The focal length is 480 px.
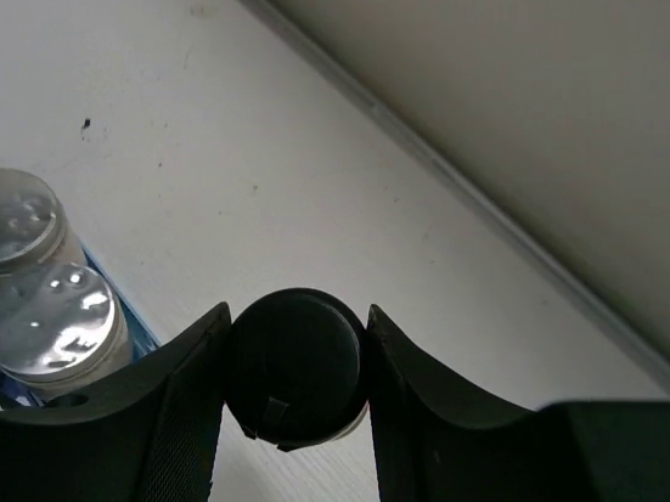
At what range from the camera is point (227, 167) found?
464 mm

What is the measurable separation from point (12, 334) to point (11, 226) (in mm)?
56

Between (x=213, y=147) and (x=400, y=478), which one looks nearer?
(x=400, y=478)

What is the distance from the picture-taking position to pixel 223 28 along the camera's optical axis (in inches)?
22.09

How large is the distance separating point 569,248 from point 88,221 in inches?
18.86

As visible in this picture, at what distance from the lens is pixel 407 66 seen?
1.790 ft

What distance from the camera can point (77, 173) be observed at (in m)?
0.423

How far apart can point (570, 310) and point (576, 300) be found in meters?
0.017

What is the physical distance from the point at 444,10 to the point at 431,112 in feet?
0.359

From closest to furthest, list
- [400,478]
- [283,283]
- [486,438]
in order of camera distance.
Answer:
[486,438] < [400,478] < [283,283]

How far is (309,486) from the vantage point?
0.342 metres

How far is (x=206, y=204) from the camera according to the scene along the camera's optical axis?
0.438 meters

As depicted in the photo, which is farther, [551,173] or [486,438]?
[551,173]

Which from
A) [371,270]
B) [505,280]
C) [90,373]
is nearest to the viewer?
[90,373]

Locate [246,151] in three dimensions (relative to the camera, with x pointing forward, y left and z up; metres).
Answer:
(0.480, 0.090, 0.100)

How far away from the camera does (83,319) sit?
21.4cm

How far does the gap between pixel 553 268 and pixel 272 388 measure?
0.454 metres

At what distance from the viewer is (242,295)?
1.321 ft

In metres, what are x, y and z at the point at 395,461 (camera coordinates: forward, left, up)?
(0.093, -0.012, -0.041)

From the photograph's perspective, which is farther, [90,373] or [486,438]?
[90,373]

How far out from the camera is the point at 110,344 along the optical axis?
0.717 ft

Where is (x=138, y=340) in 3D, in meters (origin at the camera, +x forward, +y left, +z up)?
(0.358, 0.151, -0.069)

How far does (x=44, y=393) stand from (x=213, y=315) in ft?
0.458
